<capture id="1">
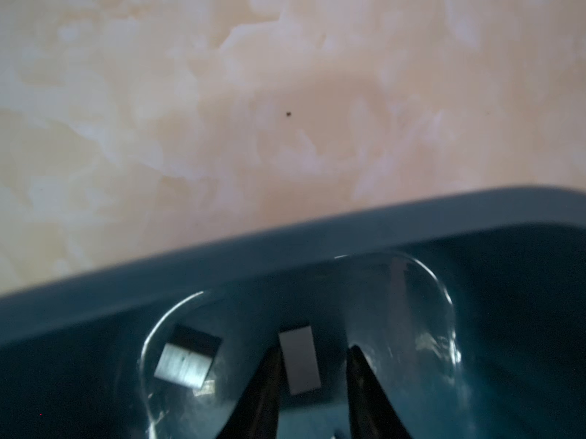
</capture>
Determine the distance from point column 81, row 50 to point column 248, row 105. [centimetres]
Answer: 6.0
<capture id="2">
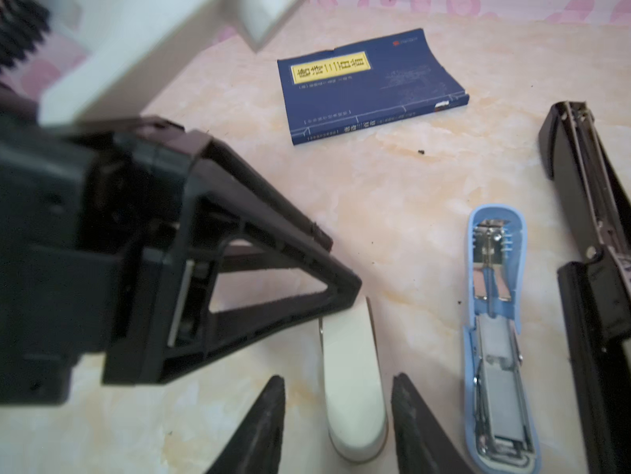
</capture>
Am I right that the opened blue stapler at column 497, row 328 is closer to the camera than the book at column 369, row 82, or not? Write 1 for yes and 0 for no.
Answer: 1
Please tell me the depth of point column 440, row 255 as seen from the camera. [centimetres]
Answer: 16.9
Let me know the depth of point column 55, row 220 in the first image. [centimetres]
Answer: 9.7
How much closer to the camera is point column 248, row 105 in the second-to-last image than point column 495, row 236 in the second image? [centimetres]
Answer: 3.7
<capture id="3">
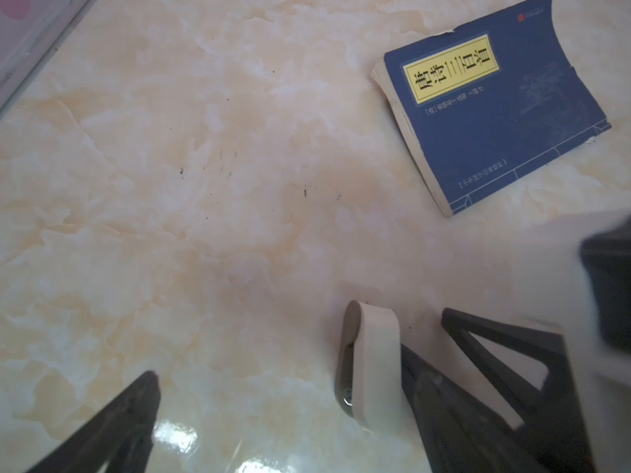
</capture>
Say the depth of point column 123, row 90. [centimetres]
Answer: 19.7
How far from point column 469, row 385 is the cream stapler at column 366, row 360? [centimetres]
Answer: 9.8
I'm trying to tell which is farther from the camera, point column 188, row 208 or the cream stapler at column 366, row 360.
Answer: point column 188, row 208
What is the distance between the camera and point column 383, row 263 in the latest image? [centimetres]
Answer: 20.5
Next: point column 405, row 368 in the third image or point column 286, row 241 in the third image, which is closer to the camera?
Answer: point column 405, row 368 in the third image
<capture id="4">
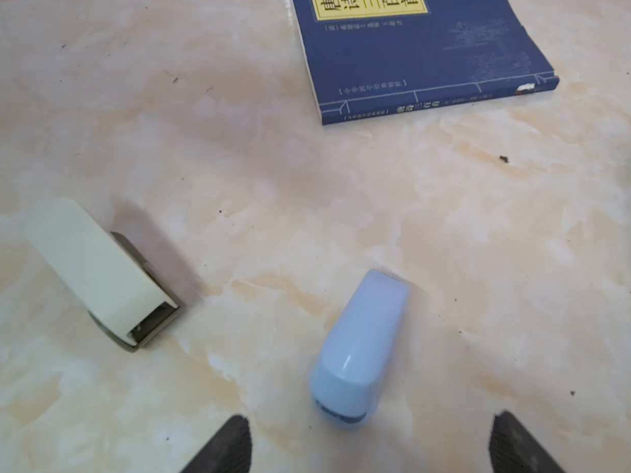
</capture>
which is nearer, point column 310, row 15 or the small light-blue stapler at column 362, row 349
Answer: small light-blue stapler at column 362, row 349
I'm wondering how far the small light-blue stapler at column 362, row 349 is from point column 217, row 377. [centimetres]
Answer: 7.3
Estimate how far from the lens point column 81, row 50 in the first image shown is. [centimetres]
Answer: 9.5
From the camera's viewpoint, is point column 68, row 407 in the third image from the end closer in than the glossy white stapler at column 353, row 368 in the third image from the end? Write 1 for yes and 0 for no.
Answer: 0
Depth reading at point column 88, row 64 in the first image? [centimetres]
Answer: 9.5
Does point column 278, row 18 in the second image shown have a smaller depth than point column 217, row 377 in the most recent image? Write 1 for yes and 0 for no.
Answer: 1
